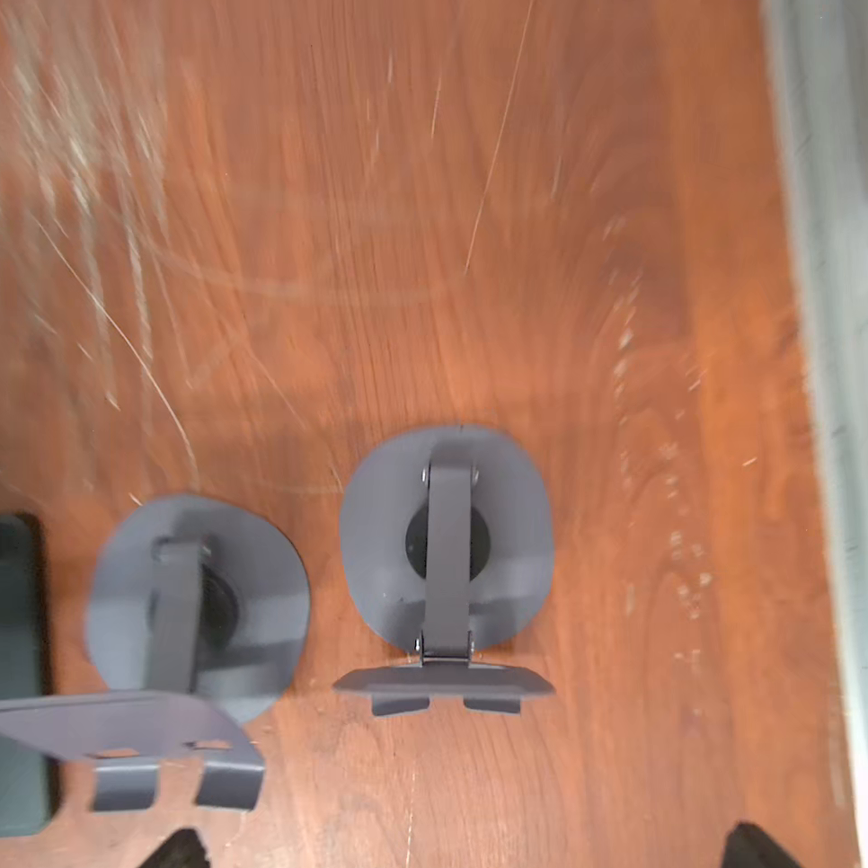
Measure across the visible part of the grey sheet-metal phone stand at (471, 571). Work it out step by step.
Actual span ≈ 8.1 cm
Endpoints: (345, 571), (552, 571)
Span in pixels = 552 - 345 = 207 px
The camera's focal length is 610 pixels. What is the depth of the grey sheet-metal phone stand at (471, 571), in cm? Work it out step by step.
Distance from the camera = focal length · actual span / span in pixels = 610 · 8.1 / 207 = 23.9 cm
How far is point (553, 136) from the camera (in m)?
0.239
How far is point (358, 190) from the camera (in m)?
0.237
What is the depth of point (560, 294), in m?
0.236
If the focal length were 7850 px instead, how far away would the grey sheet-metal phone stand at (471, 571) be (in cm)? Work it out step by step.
Distance from the camera = focal length · actual span / span in pixels = 7850 · 8.1 / 207 = 307.2 cm
